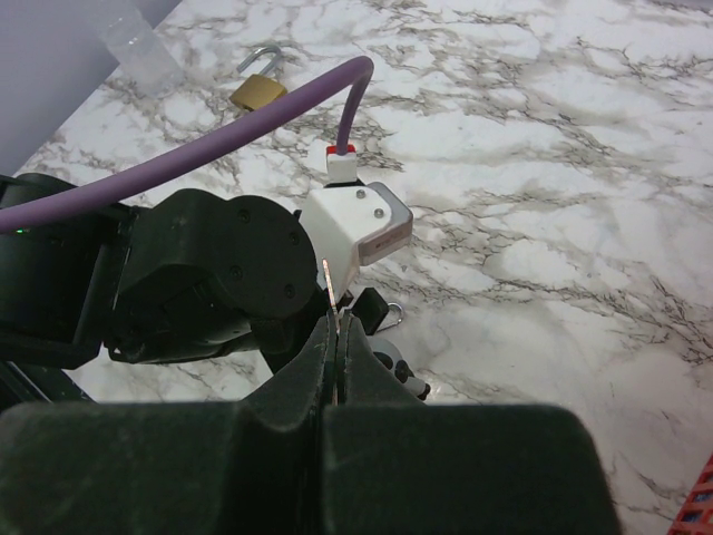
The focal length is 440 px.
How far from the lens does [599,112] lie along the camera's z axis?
1.486 ft

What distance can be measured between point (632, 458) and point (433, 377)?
15.5cm

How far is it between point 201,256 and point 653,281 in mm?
370

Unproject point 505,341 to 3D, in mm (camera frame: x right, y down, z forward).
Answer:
(125, 62, 375)

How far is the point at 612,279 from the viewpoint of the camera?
376 mm

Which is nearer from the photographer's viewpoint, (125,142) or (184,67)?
(125,142)

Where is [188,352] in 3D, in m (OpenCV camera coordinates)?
(-0.087, 0.042, 0.221)

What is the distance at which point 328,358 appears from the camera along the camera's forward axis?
105mm

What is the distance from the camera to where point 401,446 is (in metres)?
0.032

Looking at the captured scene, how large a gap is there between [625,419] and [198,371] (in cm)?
37.7

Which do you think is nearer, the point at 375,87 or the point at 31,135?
the point at 375,87

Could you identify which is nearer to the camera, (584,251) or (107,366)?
(584,251)

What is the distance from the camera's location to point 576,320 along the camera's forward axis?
0.368 m

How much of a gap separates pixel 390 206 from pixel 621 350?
23.6 centimetres

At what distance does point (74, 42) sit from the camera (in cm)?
67.5

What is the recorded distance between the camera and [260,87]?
1.896 ft

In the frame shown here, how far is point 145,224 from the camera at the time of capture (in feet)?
0.606
